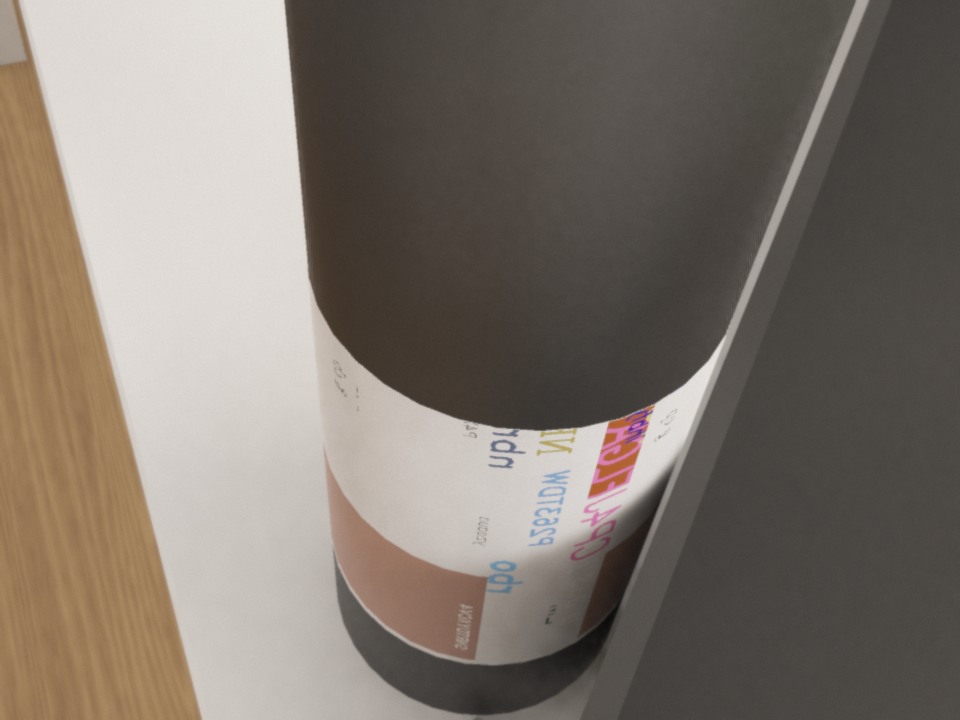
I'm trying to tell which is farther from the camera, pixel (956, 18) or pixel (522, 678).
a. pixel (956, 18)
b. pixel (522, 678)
a
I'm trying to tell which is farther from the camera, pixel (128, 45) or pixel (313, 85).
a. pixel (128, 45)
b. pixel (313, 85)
a
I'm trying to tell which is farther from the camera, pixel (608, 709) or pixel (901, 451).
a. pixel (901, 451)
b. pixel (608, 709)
a
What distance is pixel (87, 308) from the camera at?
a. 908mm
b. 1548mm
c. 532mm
b
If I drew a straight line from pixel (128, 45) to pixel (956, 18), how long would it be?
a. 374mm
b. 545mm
a
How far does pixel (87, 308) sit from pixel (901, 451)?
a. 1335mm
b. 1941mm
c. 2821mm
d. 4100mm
a
